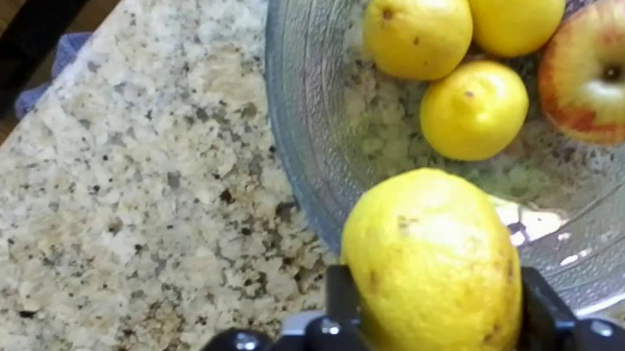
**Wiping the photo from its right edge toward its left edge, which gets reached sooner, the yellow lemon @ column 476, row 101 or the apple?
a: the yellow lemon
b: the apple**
b

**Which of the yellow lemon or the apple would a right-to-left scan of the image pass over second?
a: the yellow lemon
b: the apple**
a

